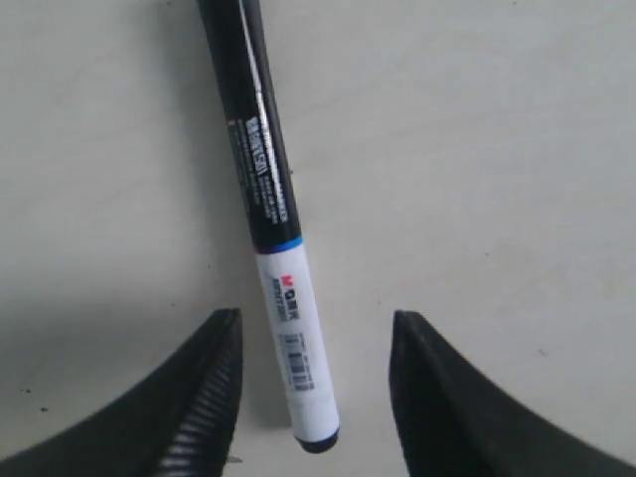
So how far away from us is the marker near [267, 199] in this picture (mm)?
Maybe 132 millimetres.

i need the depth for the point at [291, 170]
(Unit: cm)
14.6 centimetres or so.

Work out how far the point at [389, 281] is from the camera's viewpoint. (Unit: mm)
Roughly 155 millimetres from the viewpoint.

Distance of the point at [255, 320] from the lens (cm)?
15.9 centimetres from the camera.

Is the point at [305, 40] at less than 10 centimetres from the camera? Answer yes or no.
no

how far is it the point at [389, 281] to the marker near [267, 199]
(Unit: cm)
Estimated: 5.0 centimetres.

